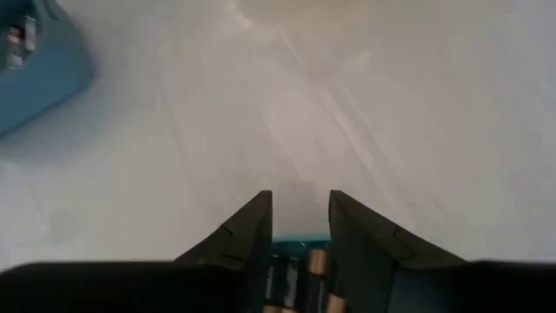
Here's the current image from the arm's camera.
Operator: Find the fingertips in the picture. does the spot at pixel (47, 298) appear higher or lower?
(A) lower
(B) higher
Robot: A
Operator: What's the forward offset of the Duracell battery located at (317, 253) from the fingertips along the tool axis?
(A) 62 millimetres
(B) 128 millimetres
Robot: A
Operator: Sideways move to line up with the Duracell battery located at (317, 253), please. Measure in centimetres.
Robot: right by 1.7 centimetres
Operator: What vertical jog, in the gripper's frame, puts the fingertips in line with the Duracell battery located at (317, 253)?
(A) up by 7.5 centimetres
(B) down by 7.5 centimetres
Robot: B
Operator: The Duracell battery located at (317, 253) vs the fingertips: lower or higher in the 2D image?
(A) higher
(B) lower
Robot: B
